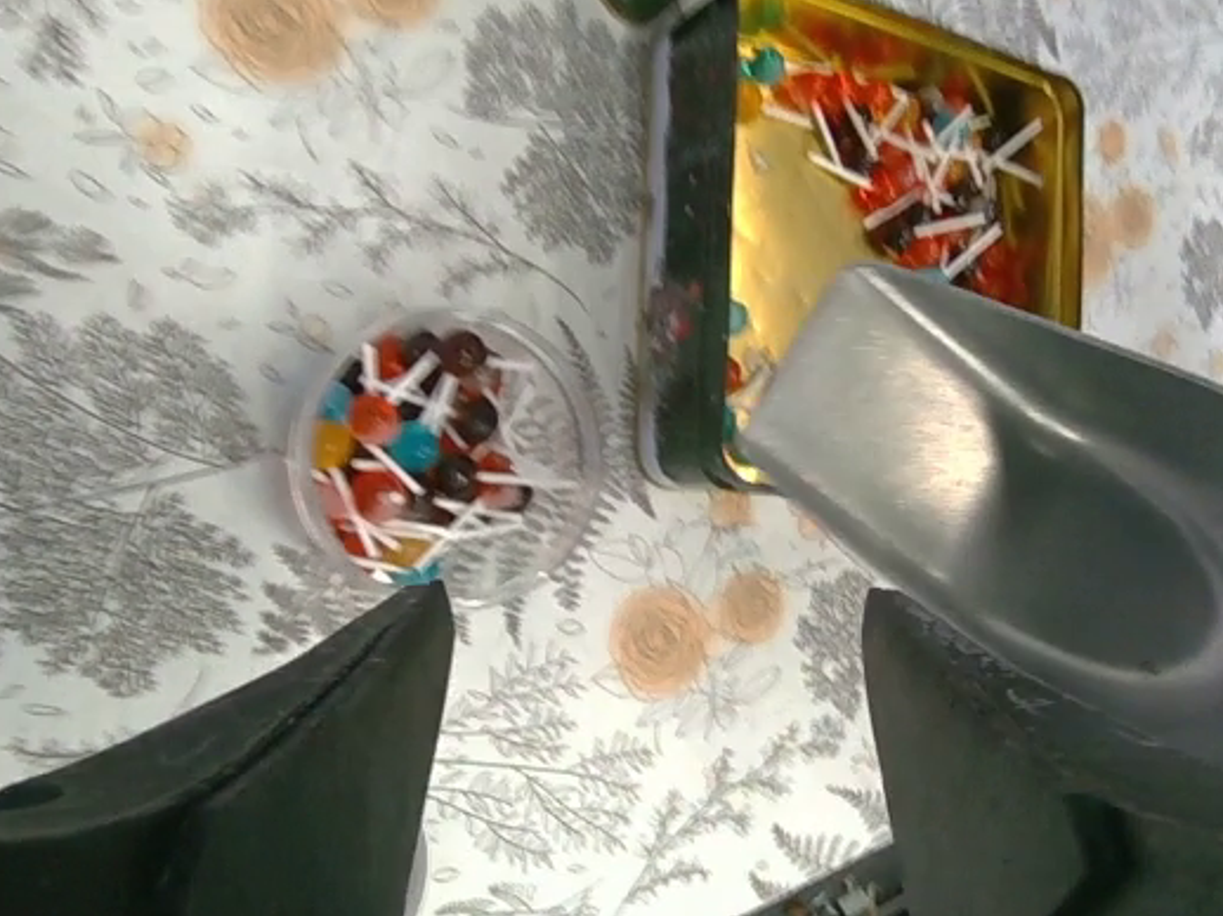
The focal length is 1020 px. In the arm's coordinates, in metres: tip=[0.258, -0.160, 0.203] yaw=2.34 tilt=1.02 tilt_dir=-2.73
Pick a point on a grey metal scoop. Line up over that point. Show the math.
Grey metal scoop: at (1134, 532)
Spot straight below the gripper: (355, 567)
Gap right in the image ≈ 0.131 m
Gap up in the image ≈ 0.012 m
Image right, in the arm's axes = (cos(yaw), sin(yaw)) = (cos(2.34), sin(2.34)) = (-0.696, 0.718)
Image up, in the arm's axes = (-sin(yaw), cos(yaw)) = (-0.718, -0.696)
Move = gap right * image right + gap up * image up = 0.131 * (-0.696, 0.718) + 0.012 * (-0.718, -0.696) = (-0.100, 0.086) m
New position = tip + move = (0.258, -0.160) + (-0.100, 0.086) = (0.158, -0.074) m
Length of the move = sqrt((-0.100)^2 + 0.086^2) = 0.132 m
Lined up before the move (within 0.02 m)? 0.132 >= 0.02, so no
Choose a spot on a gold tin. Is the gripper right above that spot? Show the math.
Gold tin: at (794, 225)
Spot straight below the gripper: (355, 567)
Gap right in the image ≈ 0.165 m
Gap up in the image ≈ 0.131 m
Image right, in the arm's axes = (cos(yaw), sin(yaw)) = (cos(2.34), sin(2.34)) = (-0.696, 0.718)
Image up, in the arm's axes = (-sin(yaw), cos(yaw)) = (-0.718, -0.696)
Move = gap right * image right + gap up * image up = 0.165 * (-0.696, 0.718) + 0.131 * (-0.718, -0.696) = (-0.209, 0.027) m
New position = tip + move = (0.258, -0.160) + (-0.209, 0.027) = (0.049, -0.133) m
Length of the move = sqrt((-0.209)^2 + 0.027^2) = 0.211 m
Lined up (within 0.02 m)? 0.211 >= 0.02, so no
